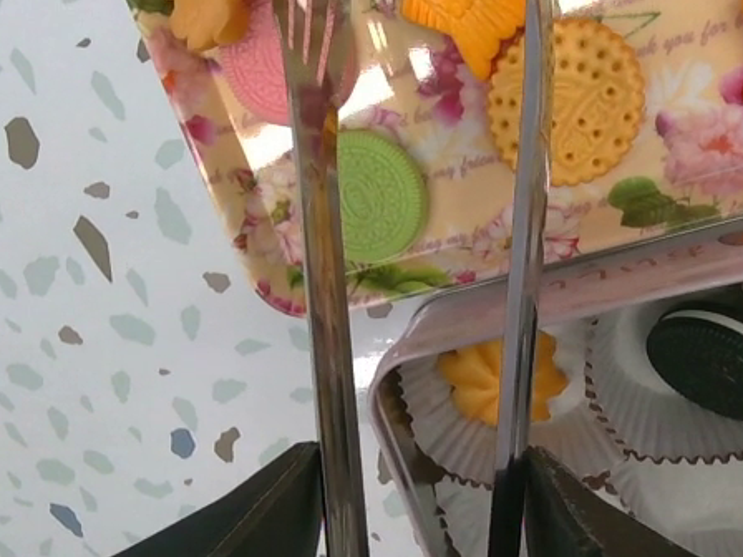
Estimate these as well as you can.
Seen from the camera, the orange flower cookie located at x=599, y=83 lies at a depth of 18.7 cm.
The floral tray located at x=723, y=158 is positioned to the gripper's right.
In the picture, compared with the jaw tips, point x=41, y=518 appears lower.
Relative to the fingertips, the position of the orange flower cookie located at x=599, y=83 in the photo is higher.
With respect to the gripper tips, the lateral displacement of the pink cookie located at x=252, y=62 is 5.7 cm left.
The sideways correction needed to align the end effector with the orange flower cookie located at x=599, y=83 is 5.0 cm right.
